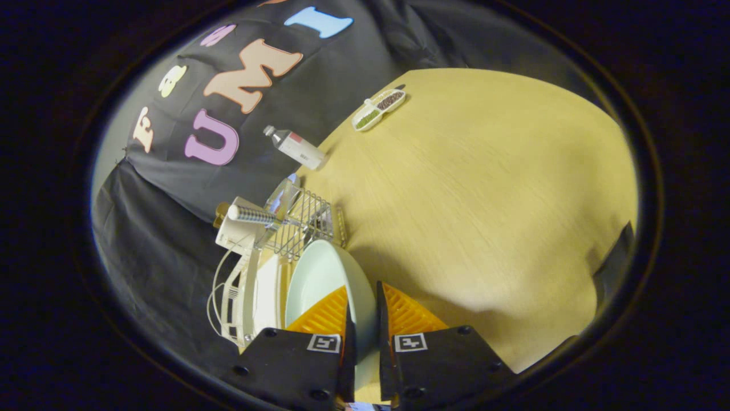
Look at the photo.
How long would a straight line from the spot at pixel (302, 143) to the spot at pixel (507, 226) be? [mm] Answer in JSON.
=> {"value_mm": 461}
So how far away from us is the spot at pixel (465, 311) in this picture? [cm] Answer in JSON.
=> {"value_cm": 10.2}
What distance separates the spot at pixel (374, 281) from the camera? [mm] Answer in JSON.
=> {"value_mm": 174}
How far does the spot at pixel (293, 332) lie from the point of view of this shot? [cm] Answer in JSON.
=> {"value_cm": 6.5}
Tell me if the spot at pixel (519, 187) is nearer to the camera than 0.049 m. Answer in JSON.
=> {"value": false}
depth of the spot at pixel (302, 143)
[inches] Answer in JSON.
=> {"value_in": 16.4}
